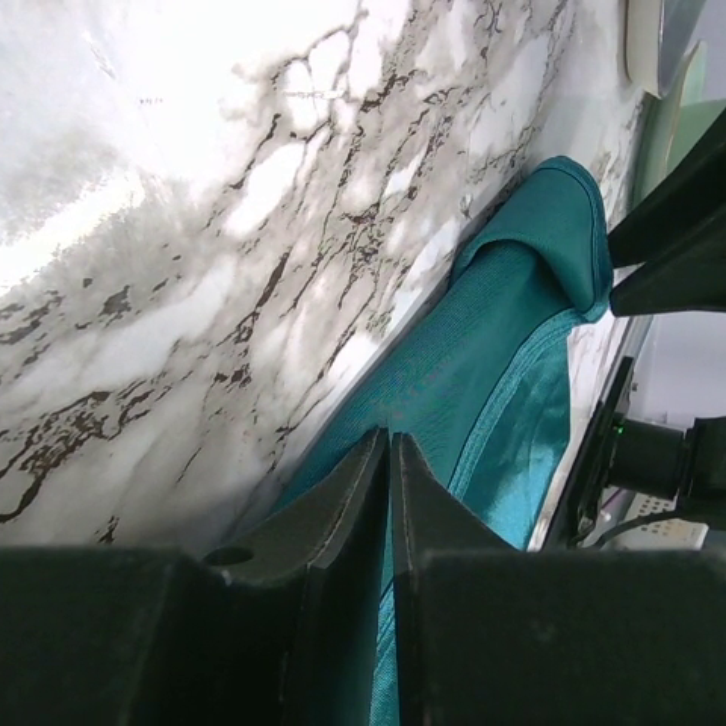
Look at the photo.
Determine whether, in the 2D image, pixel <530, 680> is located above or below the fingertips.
Below.
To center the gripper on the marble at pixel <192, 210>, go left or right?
Left.
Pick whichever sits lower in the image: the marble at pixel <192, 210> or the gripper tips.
The gripper tips.
